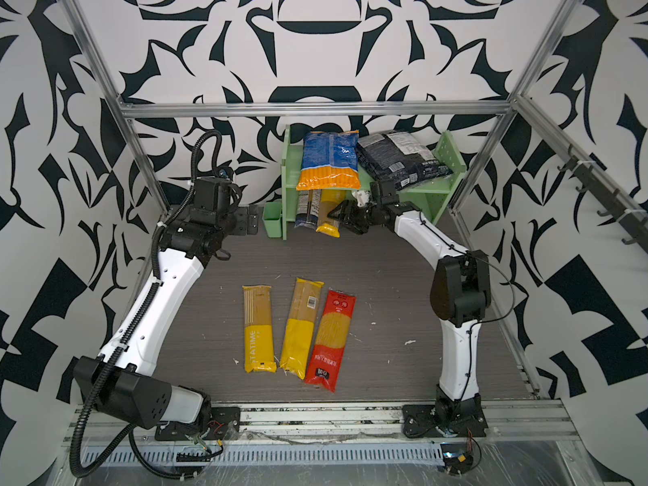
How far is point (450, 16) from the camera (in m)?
0.780
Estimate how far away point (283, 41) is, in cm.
82.4
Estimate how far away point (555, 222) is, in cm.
80.0
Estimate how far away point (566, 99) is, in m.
0.769
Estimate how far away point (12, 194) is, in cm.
60.4
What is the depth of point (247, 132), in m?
1.031
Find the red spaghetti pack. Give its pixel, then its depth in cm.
(326, 361), 82.1 cm
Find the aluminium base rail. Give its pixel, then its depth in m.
(365, 435), 0.738 m
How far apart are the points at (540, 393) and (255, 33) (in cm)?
123.8
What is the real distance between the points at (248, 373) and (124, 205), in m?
0.670
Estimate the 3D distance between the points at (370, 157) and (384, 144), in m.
0.064
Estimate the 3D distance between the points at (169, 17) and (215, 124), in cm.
30.8
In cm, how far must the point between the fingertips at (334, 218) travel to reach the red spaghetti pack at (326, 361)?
42.1
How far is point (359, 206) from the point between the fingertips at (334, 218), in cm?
10.3
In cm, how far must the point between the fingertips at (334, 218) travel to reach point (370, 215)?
14.5
